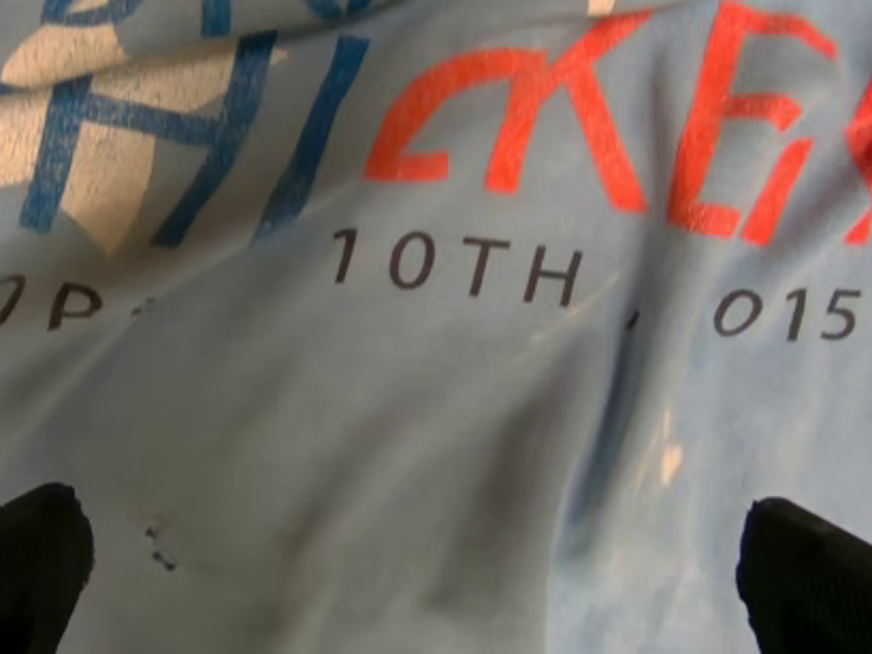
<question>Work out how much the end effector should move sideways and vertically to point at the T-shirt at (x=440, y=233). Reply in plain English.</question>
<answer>6 millimeters right and 10 millimeters up should do it.</answer>
